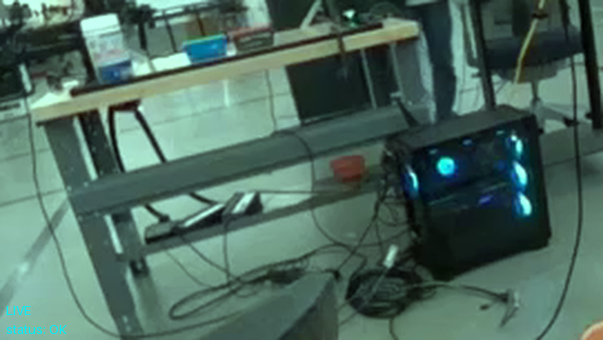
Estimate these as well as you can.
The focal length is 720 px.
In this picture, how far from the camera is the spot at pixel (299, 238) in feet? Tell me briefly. Maybe 8.2 feet.
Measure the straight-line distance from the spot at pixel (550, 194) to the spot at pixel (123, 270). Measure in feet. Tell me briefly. That's roughly 4.5 feet.
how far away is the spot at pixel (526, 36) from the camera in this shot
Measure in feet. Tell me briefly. Looks like 7.7 feet.
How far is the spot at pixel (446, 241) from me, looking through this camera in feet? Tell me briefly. The spot at pixel (446, 241) sits about 6.5 feet away.
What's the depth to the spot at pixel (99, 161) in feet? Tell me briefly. Looks like 6.3 feet.
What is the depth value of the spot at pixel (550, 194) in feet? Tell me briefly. Its depth is about 7.8 feet.
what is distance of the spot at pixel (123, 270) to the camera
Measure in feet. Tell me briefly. 6.6 feet.
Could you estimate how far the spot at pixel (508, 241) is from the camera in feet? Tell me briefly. 6.6 feet or so.
